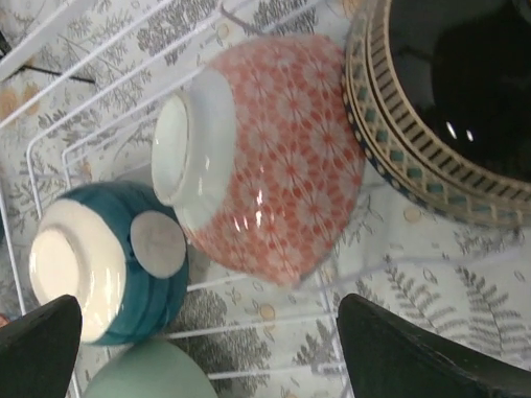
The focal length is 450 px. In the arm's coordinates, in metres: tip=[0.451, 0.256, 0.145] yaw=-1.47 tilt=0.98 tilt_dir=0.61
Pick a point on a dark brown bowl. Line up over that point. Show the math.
Dark brown bowl: at (495, 88)
Going straight down, the gripper lands at: (292, 283)
Offset right in the picture ≈ 0.078 m
Offset up in the picture ≈ 0.063 m
Picture right, in the arm's axes = (cos(yaw), sin(yaw)) = (cos(-1.47), sin(-1.47)) = (0.101, -0.995)
Picture up, in the arm's axes = (-sin(yaw), cos(yaw)) = (0.995, 0.101)
Move = offset right × picture right + offset up × picture up = 0.078 × (0.101, -0.995) + 0.063 × (0.995, 0.101) = (0.071, -0.071) m
New position = tip + move = (0.451, 0.256) + (0.071, -0.071) = (0.522, 0.185) m
Length of the move = √(0.071² + (-0.071)²) = 0.100 m
Lined up to begin with (within 0.02 m)? 0.100 ≥ 0.02, so no
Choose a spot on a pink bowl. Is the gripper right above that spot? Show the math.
Pink bowl: at (266, 161)
Going straight down, the gripper lands at: (292, 283)
Offset right in the picture ≈ 0.006 m (as if seen from straight overhead; perspective puts the point's pixel left of the landing spot)
Offset up in the picture ≈ 0.050 m
Picture right, in the arm's axes = (cos(yaw), sin(yaw)) = (cos(-1.47), sin(-1.47)) = (0.101, -0.995)
Picture up, in the arm's axes = (-sin(yaw), cos(yaw)) = (0.995, 0.101)
Move = offset right × picture right + offset up × picture up = 0.006 × (0.101, -0.995) + 0.050 × (0.995, 0.101) = (0.050, -0.001) m
New position = tip + move = (0.451, 0.256) + (0.050, -0.001) = (0.501, 0.255) m
Length of the move = √(0.050² + (-0.001)²) = 0.050 m
Lined up (within 0.02 m)? 0.050 ≥ 0.02, so no
